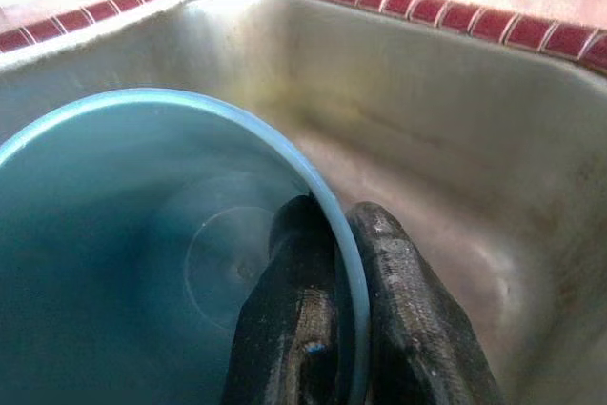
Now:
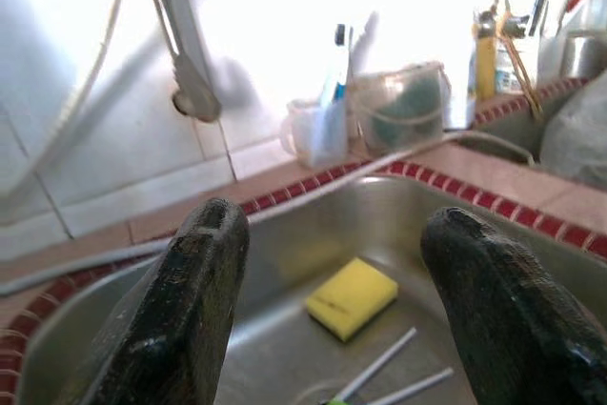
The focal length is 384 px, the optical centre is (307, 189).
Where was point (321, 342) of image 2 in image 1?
hidden
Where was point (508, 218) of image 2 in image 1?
[430, 23]
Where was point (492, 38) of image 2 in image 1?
out of view
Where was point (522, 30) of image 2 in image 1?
out of view
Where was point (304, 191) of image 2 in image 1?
[117, 11]
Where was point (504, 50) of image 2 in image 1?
out of view
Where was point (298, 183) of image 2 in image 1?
[108, 2]
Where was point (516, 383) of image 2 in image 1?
on the gripper
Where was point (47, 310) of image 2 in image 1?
out of view
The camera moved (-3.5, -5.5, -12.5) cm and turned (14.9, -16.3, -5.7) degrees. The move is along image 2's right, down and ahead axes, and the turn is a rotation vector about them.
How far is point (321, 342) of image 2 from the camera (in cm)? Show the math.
Same point in image 1: hidden, so can't triangulate
Estimated depth: about 42.8 cm
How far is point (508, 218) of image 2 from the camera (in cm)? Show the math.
Same point in image 1: (430, 23)
Lens distortion: small
Without the rotation = (430, 23) rotated by (-14.9, 16.3, 5.7) degrees = (564, 136)
Shift in y = 136 - 218 = -82 px
Pixels from centre = 136 - 189 = -53 px
Depth = (focal length * move down - pixels from centre * move ahead) / shift = (384 * (-5.5) - (-53) * (-12.5)) / (-82) = (-2112 - 662.5) / (-82) = -2774.5 / (-82) = 33.8 cm
